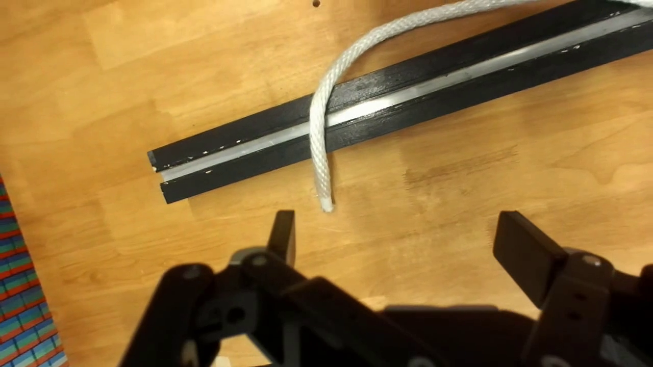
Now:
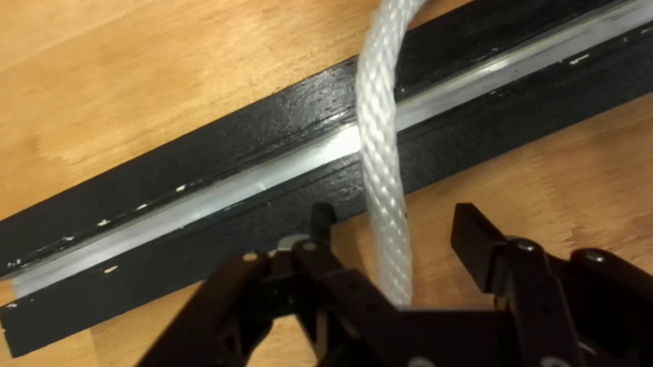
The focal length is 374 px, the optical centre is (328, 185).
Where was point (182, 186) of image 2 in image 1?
[239, 140]
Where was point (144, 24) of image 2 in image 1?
[211, 44]
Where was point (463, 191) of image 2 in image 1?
[363, 148]
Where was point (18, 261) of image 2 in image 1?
[168, 165]
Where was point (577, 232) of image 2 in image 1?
[409, 171]
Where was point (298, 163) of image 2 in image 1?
[288, 134]
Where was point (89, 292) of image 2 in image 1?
[199, 180]
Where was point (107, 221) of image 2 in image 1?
[207, 152]
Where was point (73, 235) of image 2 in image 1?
[192, 156]
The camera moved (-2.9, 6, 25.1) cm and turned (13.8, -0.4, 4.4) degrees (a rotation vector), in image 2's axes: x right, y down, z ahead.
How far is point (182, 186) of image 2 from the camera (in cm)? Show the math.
Same point in image 1: (239, 140)
Lens distortion: small
Without the rotation = (239, 140) rotated by (-13.8, 0.4, -4.4) degrees = (242, 237)
Disparity in x = 242 - 182 = 60 px
Pixels from centre = 242 - 328 = -86 px
Depth = (focal length · move right - pixels from centre · move ahead) / disparity = (374 · (-2.9) - (-86) · 25.1) / 60 = (-1084.6 - (-2158.6)) / 60 = 1074 / 60 = 17.9 cm
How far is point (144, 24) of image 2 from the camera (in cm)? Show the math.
Same point in image 1: (211, 44)
Lens distortion: small
Without the rotation = (211, 44) rotated by (-13.8, 0.4, -4.4) degrees = (214, 149)
Disparity in y = 149 - 24 = 125 px
Pixels from centre = 149 - 185 = -36 px
Depth = (focal length · move down - pixels from centre · move ahead) / disparity = (374 · 6 - (-36) · 25.1) / 125 = (2244 - (-903.6)) / 125 = 3147.6 / 125 = 25.2 cm
